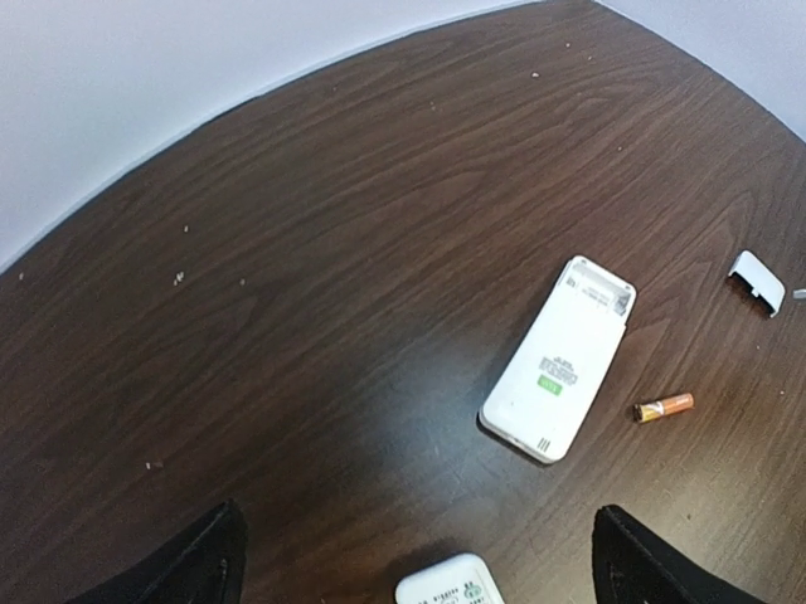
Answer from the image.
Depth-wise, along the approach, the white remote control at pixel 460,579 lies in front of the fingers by 5.0cm.
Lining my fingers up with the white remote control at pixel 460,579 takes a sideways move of 2.2cm to the right.
